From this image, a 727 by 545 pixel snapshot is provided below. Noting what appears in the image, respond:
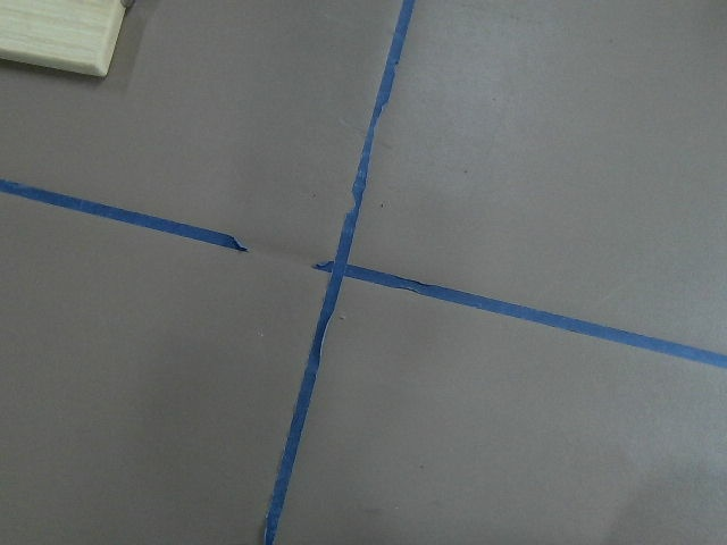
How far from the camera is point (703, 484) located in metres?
0.399

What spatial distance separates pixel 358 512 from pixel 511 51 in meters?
0.389

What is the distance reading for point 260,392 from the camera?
0.400 m

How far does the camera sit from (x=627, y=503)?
0.396m

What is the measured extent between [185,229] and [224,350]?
0.327ft

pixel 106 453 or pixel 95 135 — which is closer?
pixel 106 453

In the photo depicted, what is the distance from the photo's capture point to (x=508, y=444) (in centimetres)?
40.0

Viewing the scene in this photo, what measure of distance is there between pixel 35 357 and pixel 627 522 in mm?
466

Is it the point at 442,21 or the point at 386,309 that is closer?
the point at 386,309

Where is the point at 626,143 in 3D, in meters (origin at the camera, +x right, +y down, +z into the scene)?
(0.215, -0.105, 0.432)

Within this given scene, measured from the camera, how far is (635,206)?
426mm

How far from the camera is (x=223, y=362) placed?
0.402 metres

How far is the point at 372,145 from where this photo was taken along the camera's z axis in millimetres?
427

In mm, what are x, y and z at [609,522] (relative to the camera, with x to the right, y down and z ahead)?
(184, 190, 394)

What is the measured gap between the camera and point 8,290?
1.332ft

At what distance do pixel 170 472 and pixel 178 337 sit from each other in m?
0.100

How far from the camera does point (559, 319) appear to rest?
0.413 meters

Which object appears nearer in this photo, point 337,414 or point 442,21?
point 337,414

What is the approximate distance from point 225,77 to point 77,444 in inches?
12.15

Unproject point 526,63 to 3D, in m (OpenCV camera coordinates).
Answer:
(0.135, -0.174, 0.440)

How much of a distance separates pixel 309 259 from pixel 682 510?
342 millimetres
